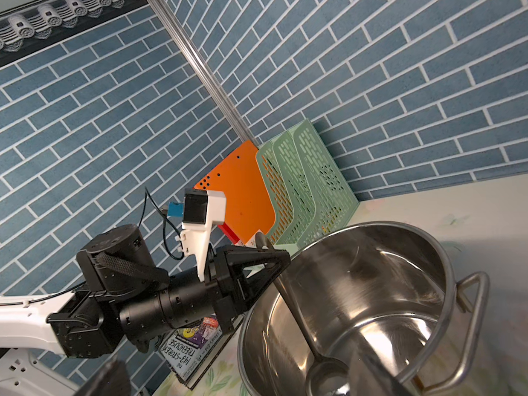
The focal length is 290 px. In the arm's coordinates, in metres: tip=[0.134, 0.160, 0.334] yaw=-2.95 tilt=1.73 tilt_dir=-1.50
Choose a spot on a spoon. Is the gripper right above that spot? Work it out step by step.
Spoon: at (298, 320)
Going straight down, the gripper lands: below the image
Gap right in the image ≈ -0.033 m
Gap up in the image ≈ 0.292 m
Image right, in the arm's axes = (cos(yaw), sin(yaw)) = (cos(-2.95), sin(-2.95)) = (-0.982, -0.190)
Image up, in the arm's axes = (-sin(yaw), cos(yaw)) = (0.190, -0.982)
Move = gap right × image right + gap up × image up = -0.033 × (-0.982, -0.190) + 0.292 × (0.190, -0.982) = (0.088, -0.280) m
Target = tip + move = (0.134, 0.160) + (0.088, -0.280) = (0.222, -0.120) m
Length of the move = √(0.088² + (-0.280)²) = 0.294 m
Lined up (within 0.02 m)? 0.294 ≥ 0.02, so no
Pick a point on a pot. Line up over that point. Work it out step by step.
Pot: at (393, 258)
Going straight down, the gripper lands: below the image
Gap right in the image ≈ 0.124 m
Gap up in the image ≈ 0.295 m
Image right, in the arm's axes = (cos(yaw), sin(yaw)) = (cos(-2.95), sin(-2.95)) = (-0.982, -0.190)
Image up, in the arm's axes = (-sin(yaw), cos(yaw)) = (0.190, -0.982)
Move = gap right × image right + gap up × image up = 0.124 × (-0.982, -0.190) + 0.295 × (0.190, -0.982) = (-0.066, -0.313) m
Target = tip + move = (0.134, 0.160) + (-0.066, -0.313) = (0.068, -0.153) m
Length of the move = √((-0.066)² + (-0.313)²) = 0.320 m
Lined up already (within 0.02 m)? 0.320 ≥ 0.02, so no
